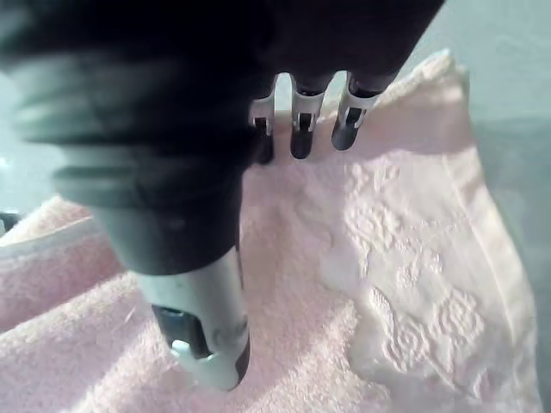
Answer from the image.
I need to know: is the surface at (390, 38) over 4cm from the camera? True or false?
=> True.
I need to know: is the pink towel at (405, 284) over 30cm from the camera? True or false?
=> False.
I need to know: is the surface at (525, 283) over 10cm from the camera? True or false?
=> True.
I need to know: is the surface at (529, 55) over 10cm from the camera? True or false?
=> True.
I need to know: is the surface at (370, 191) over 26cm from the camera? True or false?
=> False.
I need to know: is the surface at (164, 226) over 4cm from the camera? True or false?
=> True.
